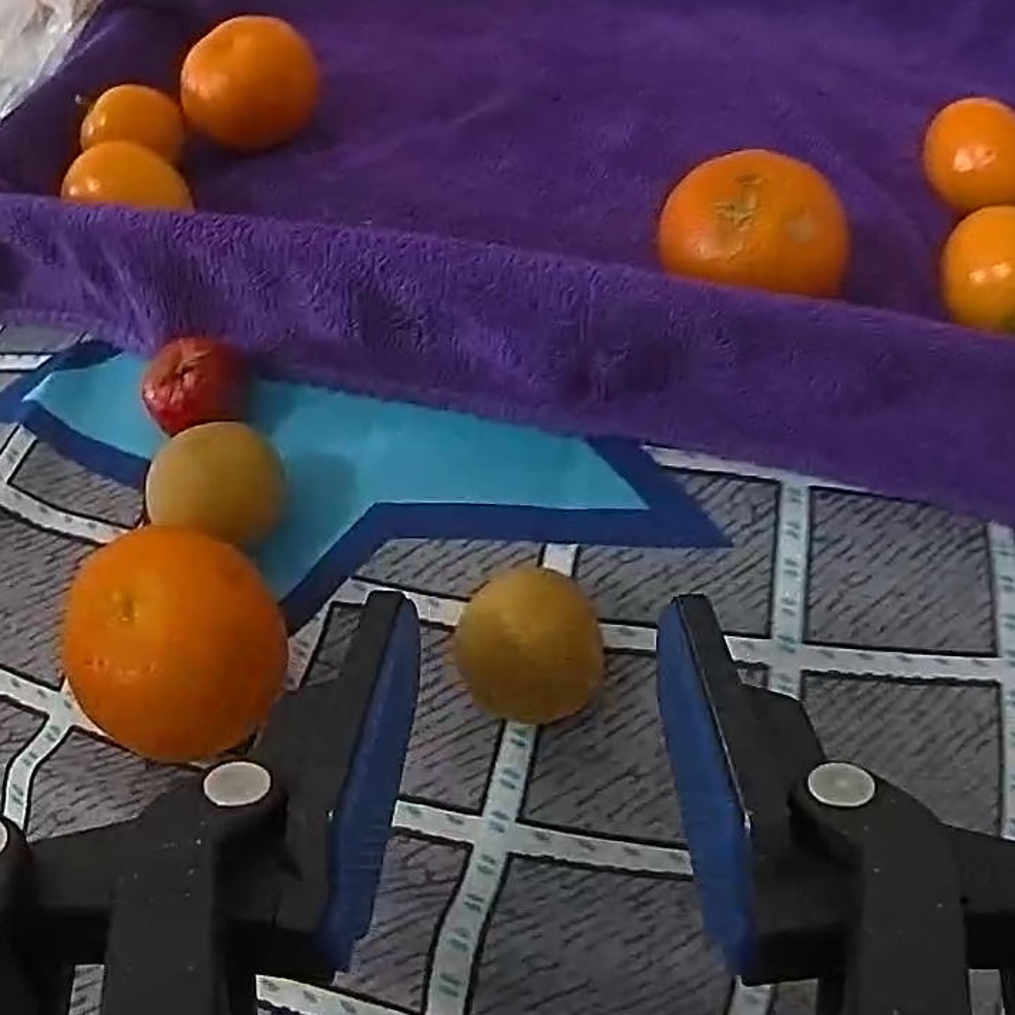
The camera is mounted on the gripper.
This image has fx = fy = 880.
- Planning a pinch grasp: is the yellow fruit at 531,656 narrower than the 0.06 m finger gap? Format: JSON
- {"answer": true}
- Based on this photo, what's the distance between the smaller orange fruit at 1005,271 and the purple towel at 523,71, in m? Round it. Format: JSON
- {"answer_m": 0.17}
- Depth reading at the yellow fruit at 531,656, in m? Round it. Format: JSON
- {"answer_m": 0.13}
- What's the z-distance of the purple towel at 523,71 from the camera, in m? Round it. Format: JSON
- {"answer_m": 0.27}
